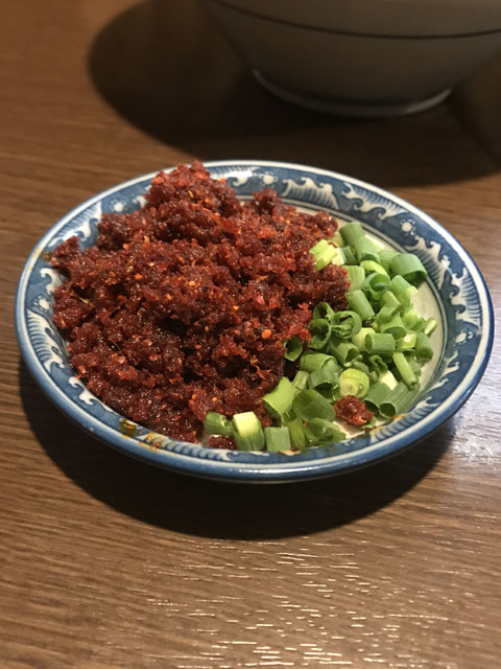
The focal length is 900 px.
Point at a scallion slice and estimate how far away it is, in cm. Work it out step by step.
Position in the image: (247, 431)
Edge pixels: (241, 413), (255, 450)
Span in pixels = sqrt((255 - 241)^2 + (450 - 413)^2) = 40 px
Physical span ≈ 1.0 cm
Depth = focal length * physical span / span in pixels = 900 * 1.0 / 40 = 22.5 cm
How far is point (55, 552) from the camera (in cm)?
22.7
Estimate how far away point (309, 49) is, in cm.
33.7
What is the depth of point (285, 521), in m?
0.23
